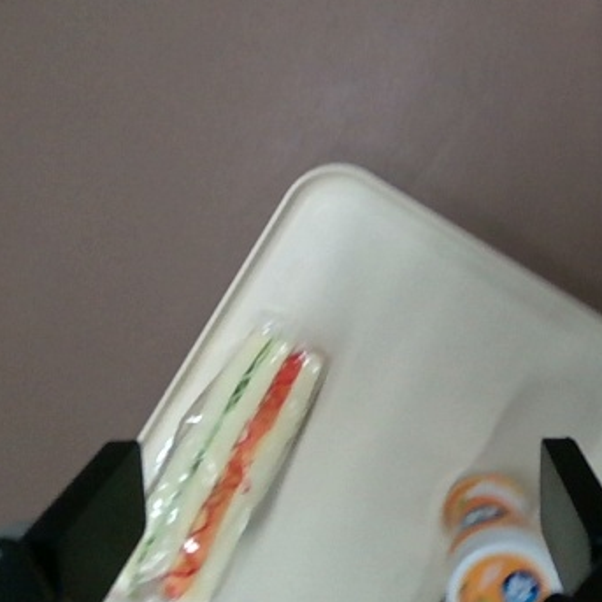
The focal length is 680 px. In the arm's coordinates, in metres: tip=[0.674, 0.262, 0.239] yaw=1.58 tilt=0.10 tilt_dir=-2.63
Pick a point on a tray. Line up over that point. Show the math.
Tray: pixel (462, 360)
Spot straight below the gripper: (397, 288)
Offset right in the picture ≈ 0.038 m
Offset up in the picture ≈ -0.044 m
Picture right, in the arm's axes = (cos(yaw), sin(yaw)) = (cos(1.58), sin(1.58)) = (-0.009, 1.000)
Picture up, in the arm's axes = (-sin(yaw), cos(yaw)) = (-1.000, -0.009)
Move = offset right * picture right + offset up * picture up = 0.038 * (-0.009, 1.000) + (-0.044) * (-1.000, -0.009) = (0.044, 0.038) m
Goal = tip + move = (0.674, 0.262) + (0.044, 0.038) = (0.718, 0.300) m
Distance to move = sqrt(0.044^2 + 0.038^2) = 0.058 m
Lined up before the move (within 0.02 m)? 0.058 >= 0.02, so no
